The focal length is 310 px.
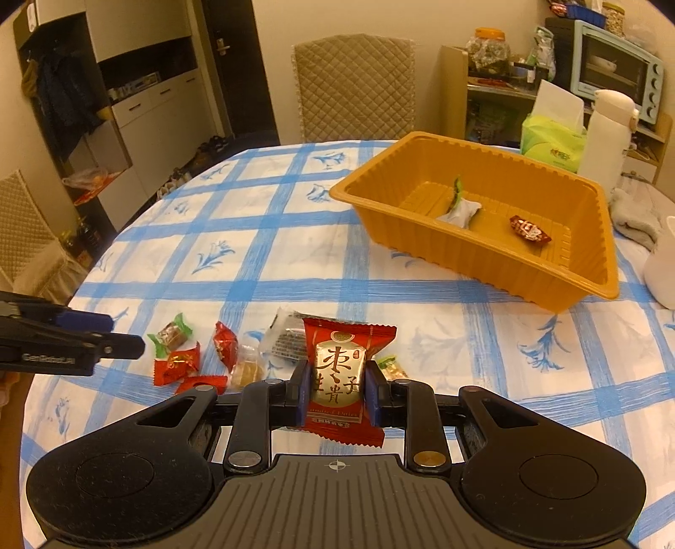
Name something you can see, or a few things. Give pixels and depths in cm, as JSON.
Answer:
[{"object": "tablecloth", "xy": [262, 254], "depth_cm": 34.3}, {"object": "red-and-gold snack packet", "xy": [342, 376], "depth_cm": 13.3}, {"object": "orange tray", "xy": [485, 258], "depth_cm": 24.5}]

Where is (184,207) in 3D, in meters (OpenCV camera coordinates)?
(-0.244, -0.134, 0.449)

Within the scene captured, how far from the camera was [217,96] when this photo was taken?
8.208 feet

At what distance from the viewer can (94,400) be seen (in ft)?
0.750

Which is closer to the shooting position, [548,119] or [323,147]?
[548,119]

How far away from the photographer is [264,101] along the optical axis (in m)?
2.607

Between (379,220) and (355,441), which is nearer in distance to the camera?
(355,441)

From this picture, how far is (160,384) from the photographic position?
0.224 metres

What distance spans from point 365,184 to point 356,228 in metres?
0.055

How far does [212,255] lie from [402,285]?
22.3 cm

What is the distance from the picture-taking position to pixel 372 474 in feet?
0.173

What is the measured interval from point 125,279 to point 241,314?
0.673ft

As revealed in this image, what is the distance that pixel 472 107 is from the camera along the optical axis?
104.5cm

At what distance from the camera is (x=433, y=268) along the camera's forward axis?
11.70 inches

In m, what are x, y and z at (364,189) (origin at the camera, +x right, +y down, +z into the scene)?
(0.027, -0.107, 0.318)

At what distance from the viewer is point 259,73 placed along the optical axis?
2397mm

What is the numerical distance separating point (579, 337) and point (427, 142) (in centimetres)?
31.0

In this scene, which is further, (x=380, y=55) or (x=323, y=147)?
(x=380, y=55)
